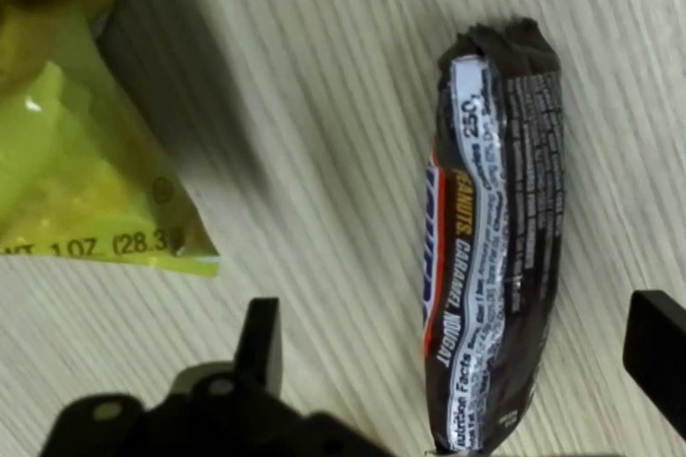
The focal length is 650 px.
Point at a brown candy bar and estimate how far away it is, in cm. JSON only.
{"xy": [495, 246], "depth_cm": 16.2}
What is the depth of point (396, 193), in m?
0.19
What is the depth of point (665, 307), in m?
0.15
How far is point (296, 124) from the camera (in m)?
0.19
